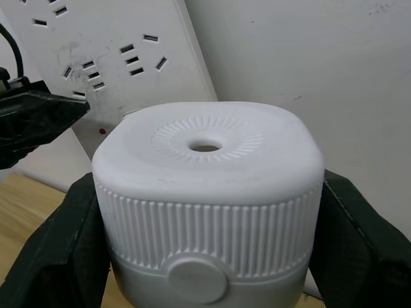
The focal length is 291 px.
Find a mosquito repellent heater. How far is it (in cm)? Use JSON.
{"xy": [208, 202], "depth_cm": 5.8}
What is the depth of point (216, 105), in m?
0.102
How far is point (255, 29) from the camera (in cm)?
15.8
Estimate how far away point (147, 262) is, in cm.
6.6
